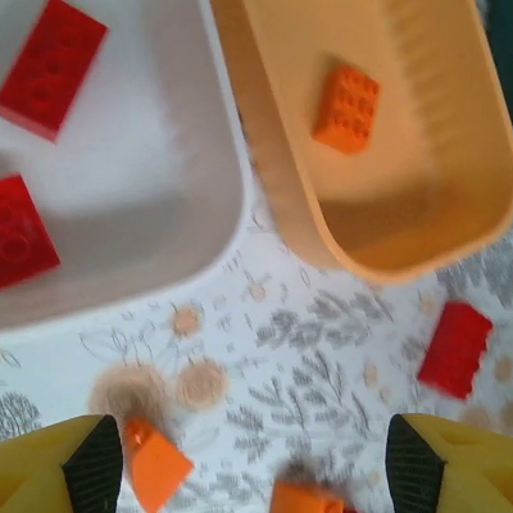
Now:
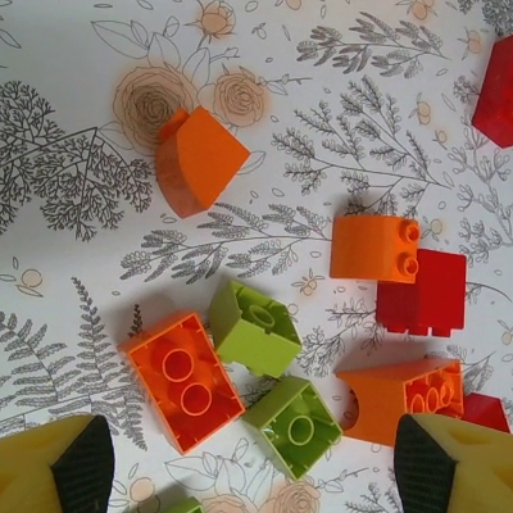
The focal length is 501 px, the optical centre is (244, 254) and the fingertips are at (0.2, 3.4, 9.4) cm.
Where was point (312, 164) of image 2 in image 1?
[260, 436]
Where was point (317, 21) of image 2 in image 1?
[278, 307]
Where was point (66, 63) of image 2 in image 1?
[55, 374]
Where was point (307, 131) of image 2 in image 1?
[258, 406]
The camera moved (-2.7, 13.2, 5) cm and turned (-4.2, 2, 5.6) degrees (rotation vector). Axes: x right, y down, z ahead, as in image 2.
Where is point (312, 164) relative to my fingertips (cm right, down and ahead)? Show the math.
In image 1: (260, 436)
Lens distortion: small
With the camera's turn undone = (260, 436) rotated by (4.2, -2, -5.6) degrees = (258, 394)
Disparity in y = 394 - 164 = 230 px
Pixels from centre = 394 - 254 = 140 px
Depth = (focal length · move down - pixels from centre · move ahead) / disparity = (501 · 13.2 - 140 · 5) / 230 = (6613.2 - 700) / 230 = 5913.2 / 230 = 25.7 cm
Right of the camera = (x - centre x) · depth / focal length = (312 - 244) · 25.7 / 501 = 3.5 cm
Down from the camera = (y - centre y) · depth / focal length = (164 - 254) · 25.7 / 501 = -4.6 cm
From the fingertips = (right, down, depth) - fingertips = (3.5, -4.6, 25.7) - (0.2, 3.4, 9.4) = (3.3, -8.0, 16.3) cm
Is that point where the fingertips would close? no
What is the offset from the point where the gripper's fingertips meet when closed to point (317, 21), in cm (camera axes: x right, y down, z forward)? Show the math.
In image 1: (278, 307)
Lens distortion: small
With the camera's turn undone = (278, 307) rotated by (4.2, -2, -5.6) degrees = (264, 267)
Disparity in y = 267 - 21 = 246 px
Pixels from centre = 267 - 254 = 13 px
Depth = (focal length · move down - pixels from centre · move ahead) / disparity = (501 · 13.2 - 13 · 5) / 246 = (6613.2 - 65) / 246 = 6548.2 / 246 = 26.6 cm
Right of the camera = (x - centre x) · depth / focal length = (317 - 244) · 26.6 / 501 = 3.9 cm
Down from the camera = (y - centre y) · depth / focal length = (21 - 254) · 26.6 / 501 = -12.4 cm
From the fingertips = (right, down, depth) - fingertips = (3.9, -12.4, 26.6) - (0.2, 3.4, 9.4) = (3.7, -15.8, 17.2) cm
Is that point where the fingertips would close? no
